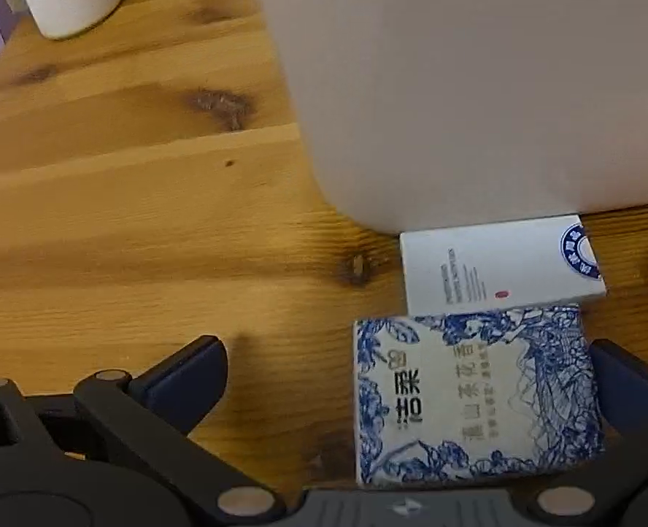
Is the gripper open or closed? It is open.
distance camera the beige tub at 552,27
A rough figure will do. Use a full sentence. The beige tub at 552,27 is at a depth of 10 cm.
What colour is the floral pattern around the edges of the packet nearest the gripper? The floral pattern is blue.
At what distance from the camera does the spot at pixel 78,66 appear? A rough figure will do. Use a full sentence. The spot at pixel 78,66 lies at roughly 29 cm from the camera.
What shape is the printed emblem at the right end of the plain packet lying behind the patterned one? The emblem is round.
